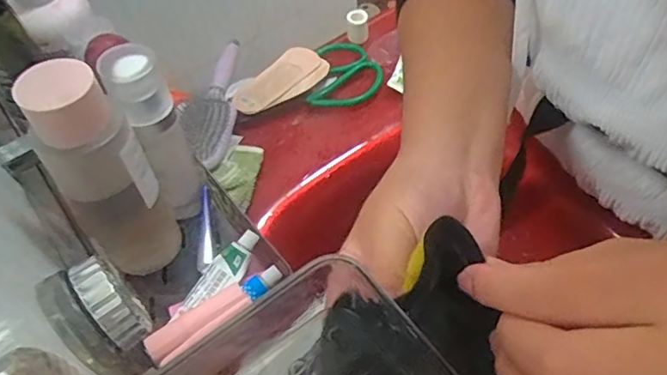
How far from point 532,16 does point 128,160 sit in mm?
251

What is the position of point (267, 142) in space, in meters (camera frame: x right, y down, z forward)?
(-0.078, -0.054, 0.654)

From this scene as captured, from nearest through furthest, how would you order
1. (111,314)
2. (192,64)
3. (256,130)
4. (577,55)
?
1. (111,314)
2. (577,55)
3. (256,130)
4. (192,64)

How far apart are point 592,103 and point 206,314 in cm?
26.6

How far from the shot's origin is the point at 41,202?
431mm

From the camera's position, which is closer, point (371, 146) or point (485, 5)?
point (485, 5)

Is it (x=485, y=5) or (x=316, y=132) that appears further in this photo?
(x=316, y=132)

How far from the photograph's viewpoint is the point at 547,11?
0.984ft

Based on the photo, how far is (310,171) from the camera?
0.660m

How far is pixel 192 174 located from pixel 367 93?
1.127ft

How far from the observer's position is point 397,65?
69.9 cm

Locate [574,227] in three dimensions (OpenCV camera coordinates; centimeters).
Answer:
(30.0, 5.0, 66.0)

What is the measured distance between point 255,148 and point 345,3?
85.4 centimetres

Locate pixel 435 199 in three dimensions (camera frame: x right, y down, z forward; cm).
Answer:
(5.1, 0.6, 26.9)

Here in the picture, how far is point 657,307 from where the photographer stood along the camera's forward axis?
6.81 inches

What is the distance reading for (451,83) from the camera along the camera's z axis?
31.7cm

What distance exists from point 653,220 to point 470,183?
0.819 feet

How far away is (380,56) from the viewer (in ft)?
2.364

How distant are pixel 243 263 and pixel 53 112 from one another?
14.6 centimetres

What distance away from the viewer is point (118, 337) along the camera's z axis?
0.274 metres

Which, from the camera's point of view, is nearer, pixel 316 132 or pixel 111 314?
pixel 111 314

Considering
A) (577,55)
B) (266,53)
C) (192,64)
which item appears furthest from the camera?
(266,53)

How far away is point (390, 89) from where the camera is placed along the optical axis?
0.691 m
